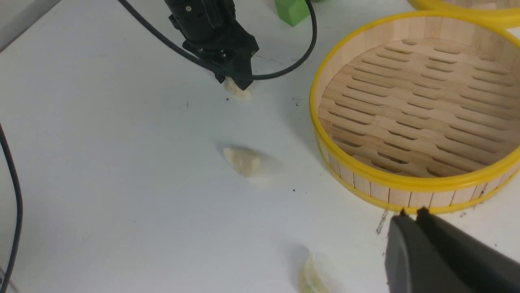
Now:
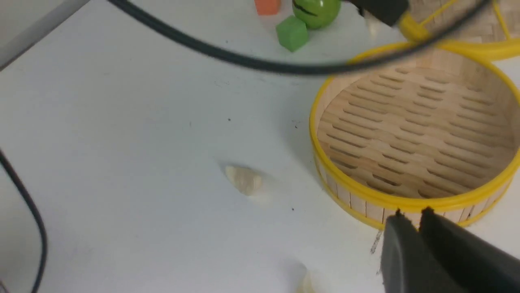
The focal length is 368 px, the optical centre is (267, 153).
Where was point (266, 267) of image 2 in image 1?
[267, 251]
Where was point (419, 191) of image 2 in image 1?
[428, 169]
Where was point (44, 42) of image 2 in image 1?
[40, 26]
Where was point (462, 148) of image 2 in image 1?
[474, 122]
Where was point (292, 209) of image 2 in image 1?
[294, 191]
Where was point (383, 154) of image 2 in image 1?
[389, 131]
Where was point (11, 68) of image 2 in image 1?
[7, 53]
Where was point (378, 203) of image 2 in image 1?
[383, 183]
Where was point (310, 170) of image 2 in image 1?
[312, 150]
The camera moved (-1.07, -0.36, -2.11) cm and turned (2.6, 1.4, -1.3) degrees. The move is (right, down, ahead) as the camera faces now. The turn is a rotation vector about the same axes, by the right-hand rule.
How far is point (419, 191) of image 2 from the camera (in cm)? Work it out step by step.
In image 1: (428, 169)
Lens distortion: small
With the camera's turn undone = (428, 169) rotated by (-2.6, -1.4, 1.3) degrees = (417, 189)
Shift in x = 417 - 419 = -2 px, too small to triangulate
Depth ≈ 38.4 cm
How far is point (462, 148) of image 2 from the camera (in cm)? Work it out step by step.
In image 1: (474, 122)
Lens distortion: small
With the camera's turn undone = (474, 122) rotated by (-2.6, -1.4, 1.3) degrees = (462, 144)
Shift in y = 144 - 148 = -4 px, too small to triangulate
Depth ≈ 40.2 cm
